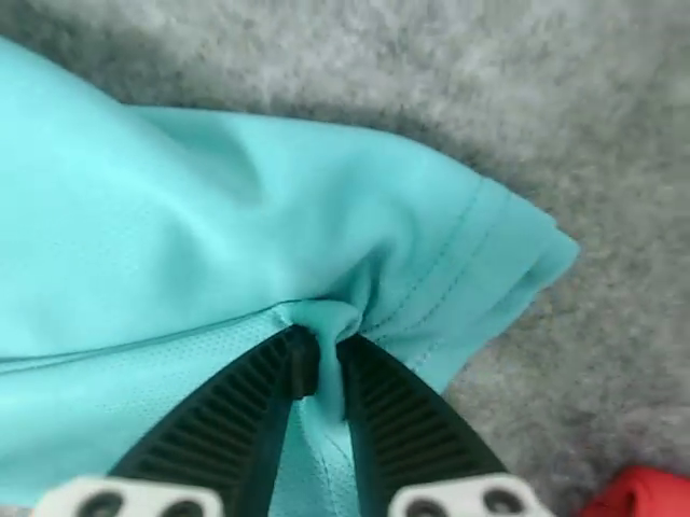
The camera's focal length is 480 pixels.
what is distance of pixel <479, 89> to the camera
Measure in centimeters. Roughly 10.7 cm.
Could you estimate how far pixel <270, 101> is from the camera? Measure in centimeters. Roughly 10.7 cm.
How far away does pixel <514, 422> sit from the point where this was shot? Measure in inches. Roughly 5.6 in.
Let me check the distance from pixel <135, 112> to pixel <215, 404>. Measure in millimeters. Roughly 63 mm.
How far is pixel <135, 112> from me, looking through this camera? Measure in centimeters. Roughly 10.3 cm.
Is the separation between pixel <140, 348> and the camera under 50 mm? No.
